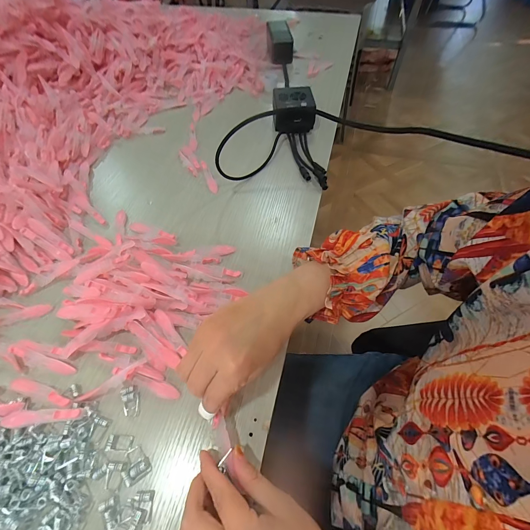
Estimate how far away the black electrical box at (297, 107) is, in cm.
55.3
